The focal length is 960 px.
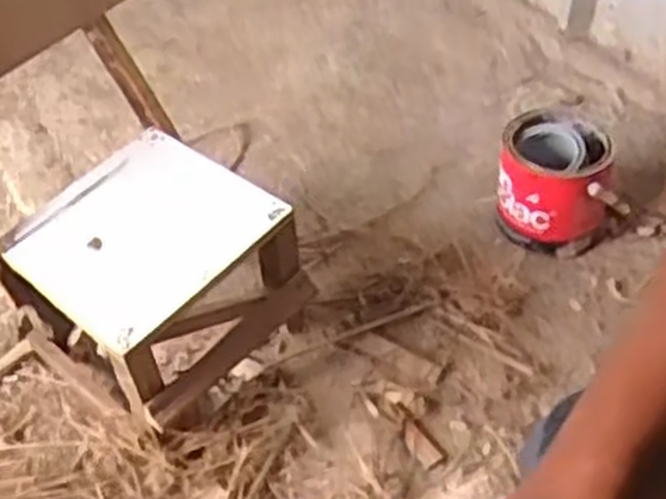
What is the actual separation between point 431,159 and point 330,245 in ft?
0.78

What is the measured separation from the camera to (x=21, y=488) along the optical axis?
3.812 feet

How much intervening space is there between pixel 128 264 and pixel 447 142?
64.1 cm

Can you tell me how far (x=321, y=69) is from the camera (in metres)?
1.70

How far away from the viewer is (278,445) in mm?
1209

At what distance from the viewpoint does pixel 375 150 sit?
1.65m

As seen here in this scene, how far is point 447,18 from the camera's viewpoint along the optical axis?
1.89 m

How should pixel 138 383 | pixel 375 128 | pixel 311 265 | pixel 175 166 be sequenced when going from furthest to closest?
pixel 375 128 > pixel 311 265 > pixel 175 166 > pixel 138 383

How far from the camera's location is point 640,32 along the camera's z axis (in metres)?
1.68

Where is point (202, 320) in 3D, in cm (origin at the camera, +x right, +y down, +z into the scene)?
(-17.0, 9.2, 125.5)

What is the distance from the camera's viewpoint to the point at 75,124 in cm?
159.8

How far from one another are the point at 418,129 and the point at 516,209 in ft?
0.85

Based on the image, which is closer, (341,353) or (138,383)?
(138,383)

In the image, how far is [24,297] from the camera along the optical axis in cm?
121.0

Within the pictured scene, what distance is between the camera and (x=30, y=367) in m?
1.30

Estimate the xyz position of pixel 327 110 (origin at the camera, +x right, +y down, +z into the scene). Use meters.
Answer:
(-0.010, -0.241, 1.660)

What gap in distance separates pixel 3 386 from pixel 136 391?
0.26m

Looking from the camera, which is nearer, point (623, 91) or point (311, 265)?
point (311, 265)

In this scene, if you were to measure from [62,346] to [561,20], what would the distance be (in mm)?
1086

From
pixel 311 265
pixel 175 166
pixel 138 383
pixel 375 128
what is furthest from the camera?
pixel 375 128

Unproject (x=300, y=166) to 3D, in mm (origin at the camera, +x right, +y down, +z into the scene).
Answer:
(-53, -136, 1572)

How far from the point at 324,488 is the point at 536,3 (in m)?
1.10

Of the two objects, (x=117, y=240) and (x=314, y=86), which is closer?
(x=117, y=240)
